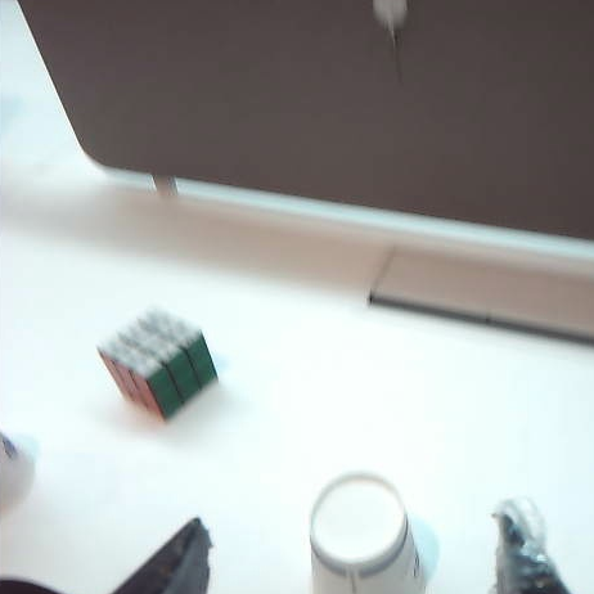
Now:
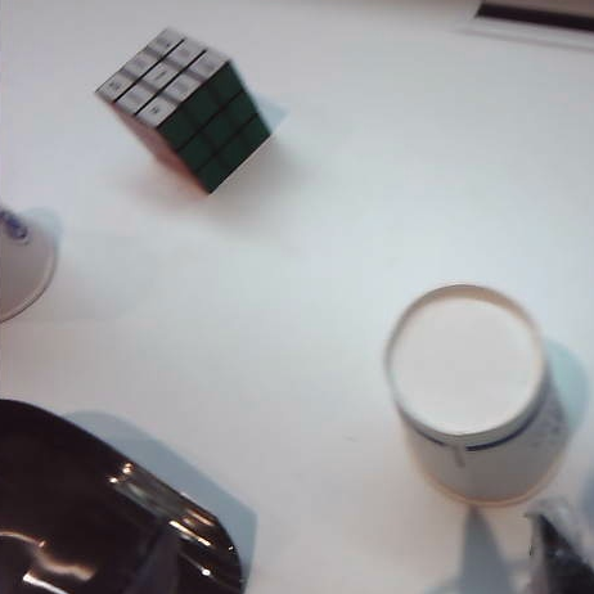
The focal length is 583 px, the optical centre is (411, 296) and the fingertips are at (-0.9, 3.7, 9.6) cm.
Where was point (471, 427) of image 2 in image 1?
[362, 556]
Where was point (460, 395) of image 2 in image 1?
[356, 538]
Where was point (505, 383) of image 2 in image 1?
[383, 528]
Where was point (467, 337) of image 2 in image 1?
[361, 504]
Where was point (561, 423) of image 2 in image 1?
[419, 569]
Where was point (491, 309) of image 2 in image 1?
[376, 489]
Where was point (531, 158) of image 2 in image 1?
[401, 396]
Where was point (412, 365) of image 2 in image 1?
[327, 521]
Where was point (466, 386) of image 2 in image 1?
[359, 532]
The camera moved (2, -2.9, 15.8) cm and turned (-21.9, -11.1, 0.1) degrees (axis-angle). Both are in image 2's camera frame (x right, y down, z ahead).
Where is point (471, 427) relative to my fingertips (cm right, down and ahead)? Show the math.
In image 1: (362, 556)
Lens distortion: small
Corrected for the turn = (362, 556) rotated by (21.9, 11.1, -0.1) degrees = (476, 317)
Disparity in y = 317 - 427 = -110 px
Pixels from centre = 317 - 296 = 21 px
Depth = (focal length * move down - pixels from centre * move ahead) / disparity = (583 * (-2.9) - 21 * 15.8) / (-110) = (-1690.7 - 331.8) / (-110) = -2022.5 / (-110) = 18.4 cm
Right of the camera = (x - centre x) * depth / focal length = (471 - 411) * 18.4 / 583 = 1.9 cm
Down from the camera = (y - centre y) * depth / focal length = (427 - 296) * 18.4 / 583 = 4.1 cm
From the fingertips = (right, down, depth) - fingertips = (1.9, 4.1, 18.4) - (-0.9, 3.7, 9.6) = (2.8, 0.4, 8.8) cm
If I closed now, would that point be between the fingertips? no
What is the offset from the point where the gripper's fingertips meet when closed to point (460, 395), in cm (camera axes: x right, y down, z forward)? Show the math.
In image 1: (356, 538)
Lens distortion: small
Corrected for the turn = (356, 538) rotated by (21.9, 11.1, -0.1) degrees = (471, 302)
Disparity in y = 302 - 395 = -93 px
Pixels from centre = 302 - 296 = 6 px
Depth = (focal length * move down - pixels from centre * move ahead) / disparity = (583 * (-2.9) - 6 * 15.8) / (-93) = (-1690.7 - 94.8) / (-93) = -1785.5 / (-93) = 19.2 cm
Right of the camera = (x - centre x) * depth / focal length = (460 - 411) * 19.2 / 583 = 1.6 cm
Down from the camera = (y - centre y) * depth / focal length = (395 - 296) * 19.2 / 583 = 3.3 cm
From the fingertips = (right, down, depth) - fingertips = (1.6, 3.3, 19.2) - (-0.9, 3.7, 9.6) = (2.5, -0.4, 9.6) cm
If I closed now, would that point be between the fingertips? no
